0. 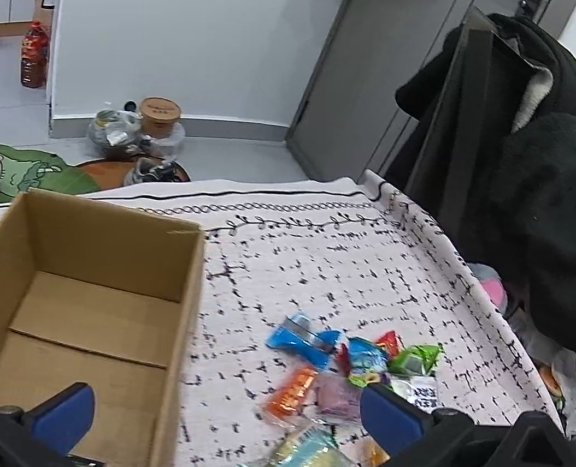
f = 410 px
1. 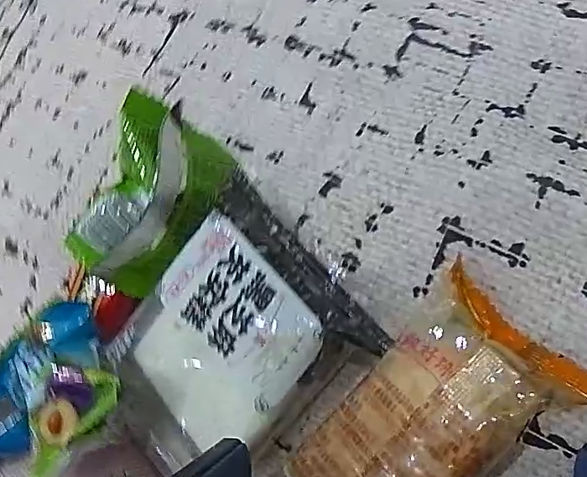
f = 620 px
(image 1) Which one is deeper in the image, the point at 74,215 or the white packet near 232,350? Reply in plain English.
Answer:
In terms of distance to the camera, between the white packet near 232,350 and the point at 74,215 the larger belongs to the point at 74,215.
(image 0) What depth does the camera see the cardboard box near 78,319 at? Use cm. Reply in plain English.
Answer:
From the lens, the cardboard box near 78,319 is about 30.0 centimetres away.
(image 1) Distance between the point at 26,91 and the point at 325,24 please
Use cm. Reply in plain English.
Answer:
From the point at 26,91 to the point at 325,24 it is 16.7 centimetres.
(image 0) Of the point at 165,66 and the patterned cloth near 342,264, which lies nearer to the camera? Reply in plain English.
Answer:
Comparing how far the point at 165,66 and the patterned cloth near 342,264 are from the camera, the nearer is the patterned cloth near 342,264.
